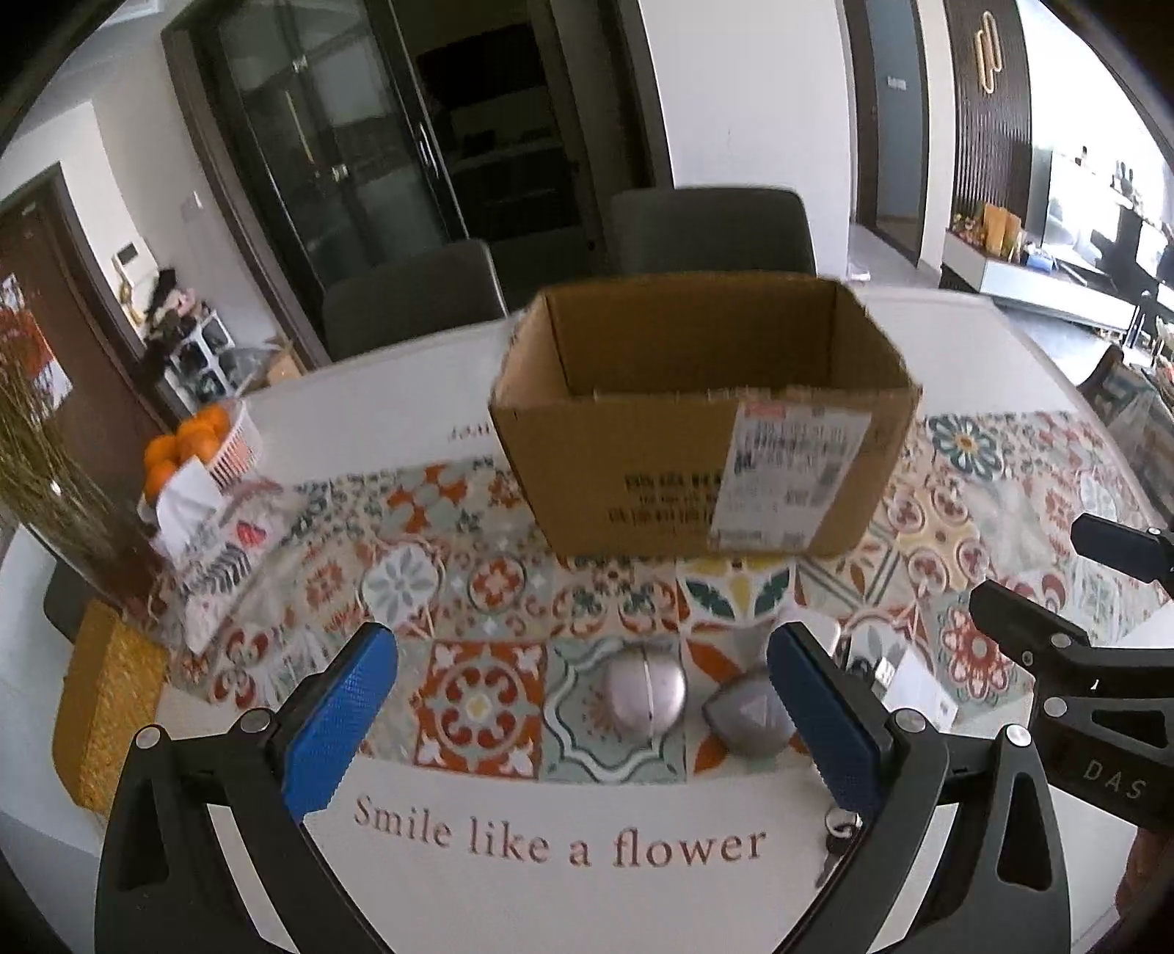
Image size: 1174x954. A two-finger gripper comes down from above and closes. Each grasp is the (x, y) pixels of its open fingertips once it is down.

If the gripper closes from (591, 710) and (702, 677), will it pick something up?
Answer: Yes

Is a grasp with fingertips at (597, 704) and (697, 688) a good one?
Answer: Yes

